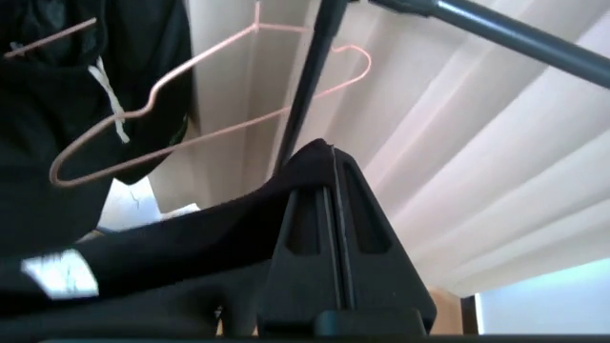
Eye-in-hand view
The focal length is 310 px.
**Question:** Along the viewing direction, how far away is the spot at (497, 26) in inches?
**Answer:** 9.0

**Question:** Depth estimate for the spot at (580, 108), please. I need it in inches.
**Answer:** 21.0

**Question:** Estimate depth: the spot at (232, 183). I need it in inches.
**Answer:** 43.5

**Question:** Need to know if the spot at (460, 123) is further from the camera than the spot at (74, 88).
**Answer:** yes

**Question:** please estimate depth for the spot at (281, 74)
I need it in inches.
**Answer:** 24.8

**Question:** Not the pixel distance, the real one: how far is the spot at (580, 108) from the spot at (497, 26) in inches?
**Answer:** 18.0

